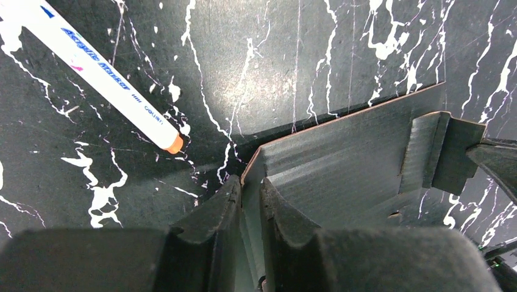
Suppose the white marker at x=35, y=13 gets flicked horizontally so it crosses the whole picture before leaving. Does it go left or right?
right

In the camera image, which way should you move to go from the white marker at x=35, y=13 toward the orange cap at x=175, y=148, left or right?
right

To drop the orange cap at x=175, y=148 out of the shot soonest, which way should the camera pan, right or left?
right

